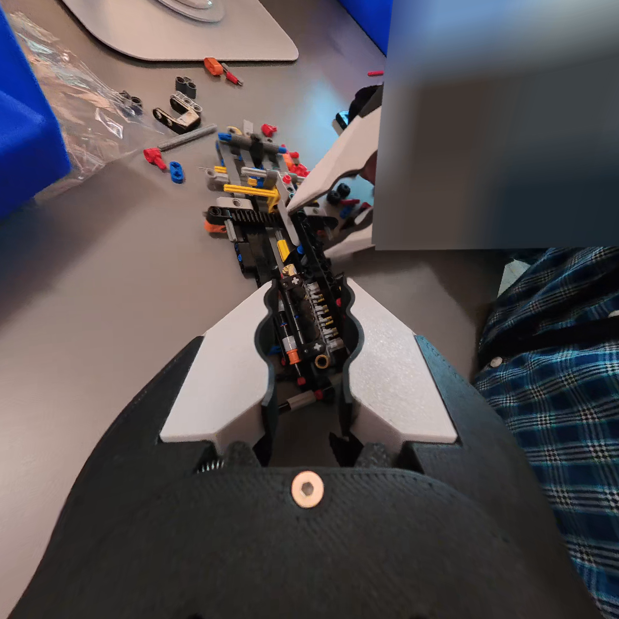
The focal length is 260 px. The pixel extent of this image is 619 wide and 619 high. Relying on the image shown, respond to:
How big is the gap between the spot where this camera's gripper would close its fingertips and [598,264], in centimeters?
21.0

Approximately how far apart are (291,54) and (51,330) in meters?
0.374

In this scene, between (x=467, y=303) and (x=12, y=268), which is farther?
(x=467, y=303)

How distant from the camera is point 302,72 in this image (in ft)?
1.016

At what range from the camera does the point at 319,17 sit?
38.9cm

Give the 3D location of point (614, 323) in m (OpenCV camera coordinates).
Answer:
(0.188, 0.009, 0.160)

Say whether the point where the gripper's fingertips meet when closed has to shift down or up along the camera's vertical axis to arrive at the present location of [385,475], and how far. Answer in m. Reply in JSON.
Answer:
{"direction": "down", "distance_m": 0.048}

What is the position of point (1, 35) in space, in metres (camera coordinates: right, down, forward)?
(-0.100, -0.089, 0.084)

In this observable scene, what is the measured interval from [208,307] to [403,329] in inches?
4.54

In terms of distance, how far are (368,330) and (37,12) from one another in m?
0.309

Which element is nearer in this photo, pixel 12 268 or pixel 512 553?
pixel 512 553

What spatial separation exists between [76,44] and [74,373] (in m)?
0.233

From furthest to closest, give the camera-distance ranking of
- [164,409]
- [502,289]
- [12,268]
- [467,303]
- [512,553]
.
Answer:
[502,289] > [467,303] > [12,268] > [164,409] > [512,553]

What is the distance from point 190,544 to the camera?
43mm

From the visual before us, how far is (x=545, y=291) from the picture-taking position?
0.214 metres

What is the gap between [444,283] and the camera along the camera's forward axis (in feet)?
0.925

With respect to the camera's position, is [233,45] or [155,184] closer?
[155,184]

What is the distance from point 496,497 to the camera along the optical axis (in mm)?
52

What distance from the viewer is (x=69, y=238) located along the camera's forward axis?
0.138 meters

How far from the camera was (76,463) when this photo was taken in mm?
109

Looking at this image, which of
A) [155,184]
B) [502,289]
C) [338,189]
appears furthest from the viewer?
[502,289]

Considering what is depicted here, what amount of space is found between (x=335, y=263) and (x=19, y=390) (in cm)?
19.6

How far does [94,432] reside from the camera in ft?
0.379

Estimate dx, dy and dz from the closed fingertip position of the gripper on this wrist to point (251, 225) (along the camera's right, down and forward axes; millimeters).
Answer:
(-40, -41, 25)

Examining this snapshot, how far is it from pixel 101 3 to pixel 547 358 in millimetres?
428

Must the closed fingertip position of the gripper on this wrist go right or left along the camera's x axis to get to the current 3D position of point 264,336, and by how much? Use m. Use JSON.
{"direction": "left", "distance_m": 0.018}

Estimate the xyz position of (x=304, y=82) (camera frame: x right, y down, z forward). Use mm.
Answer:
(-5, -266, 304)
